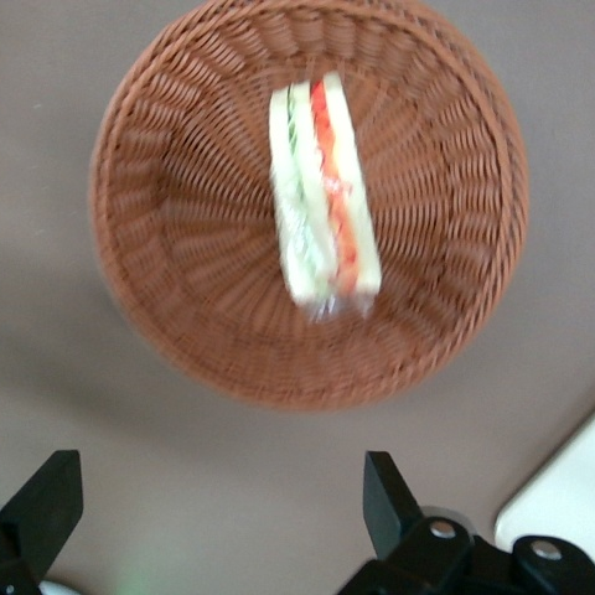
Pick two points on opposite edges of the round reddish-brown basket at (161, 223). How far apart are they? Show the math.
True size ~ 28.7 cm
Edge pixels: (92, 205), (527, 205)
Size in pixels = 527 - 92 = 435 px
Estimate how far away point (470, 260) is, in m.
0.339
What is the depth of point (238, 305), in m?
0.402
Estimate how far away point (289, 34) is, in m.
0.307
